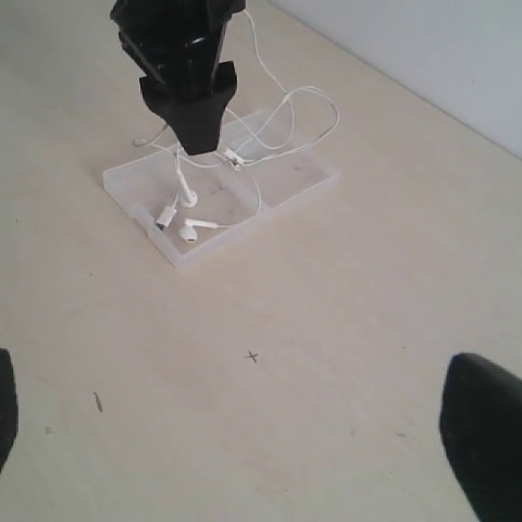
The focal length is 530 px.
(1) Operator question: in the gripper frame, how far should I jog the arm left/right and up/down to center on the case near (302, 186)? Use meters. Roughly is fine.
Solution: right: 0.08 metres / down: 0.06 metres
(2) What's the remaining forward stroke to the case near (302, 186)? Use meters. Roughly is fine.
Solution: about 0.40 metres
